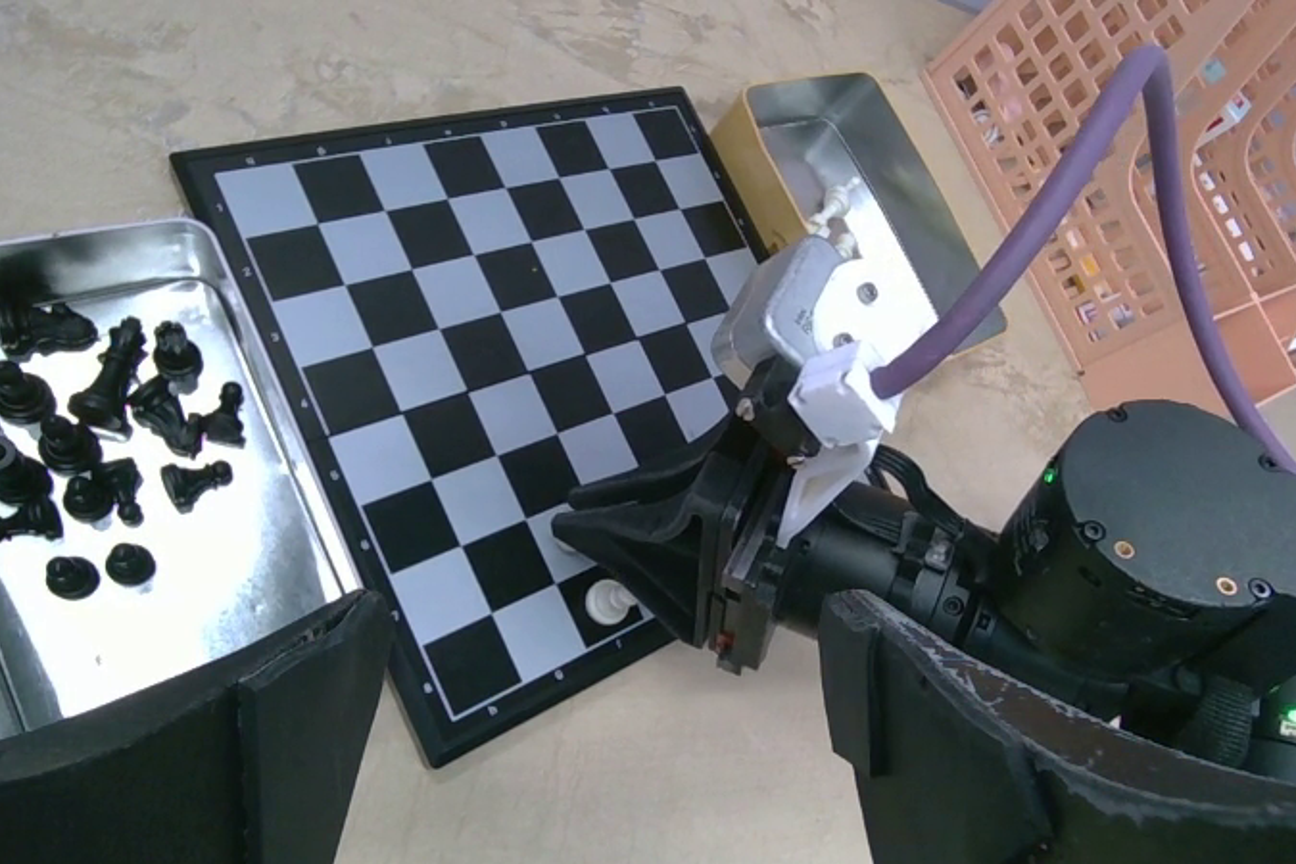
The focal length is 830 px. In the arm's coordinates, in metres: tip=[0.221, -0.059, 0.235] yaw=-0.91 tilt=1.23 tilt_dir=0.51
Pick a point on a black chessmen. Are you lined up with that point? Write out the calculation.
Black chessmen: pixel (98, 402)
Where the gripper would land if lowered straight down: (419, 704)
Error right in the image ≈ -0.131 m
Error up in the image ≈ 0.104 m
Image right, in the arm's axes = (cos(yaw), sin(yaw)) = (cos(-0.91), sin(-0.91)) = (0.614, -0.790)
Image up, in the arm's axes = (-sin(yaw), cos(yaw)) = (0.790, 0.614)
Move = error right × image right + error up × image up = -0.131 × (0.614, -0.790) + 0.104 × (0.790, 0.614) = (0.002, 0.167) m
Target = tip + move = (0.221, -0.059) + (0.002, 0.167) = (0.223, 0.108) m
Length of the move = √(0.002² + 0.167²) = 0.167 m
Lined up (within 0.02 m)? 0.167 ≥ 0.02, so no
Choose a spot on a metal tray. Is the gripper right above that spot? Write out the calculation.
Metal tray: pixel (252, 555)
Where the gripper would land if lowered straight down: (419, 704)
Error right in the image ≈ -0.070 m
Error up in the image ≈ 0.055 m
Image right, in the arm's axes = (cos(yaw), sin(yaw)) = (cos(-0.91), sin(-0.91)) = (0.614, -0.790)
Image up, in the arm's axes = (-sin(yaw), cos(yaw)) = (0.790, 0.614)
Move = error right × image right + error up × image up = -0.070 × (0.614, -0.790) + 0.055 × (0.790, 0.614) = (0.000, 0.089) m
Target = tip + move = (0.221, -0.059) + (0.000, 0.089) = (0.221, 0.030) m
Length of the move = √(0.000² + 0.089²) = 0.089 m
Lined up (within 0.02 m)? 0.089 ≥ 0.02, so no
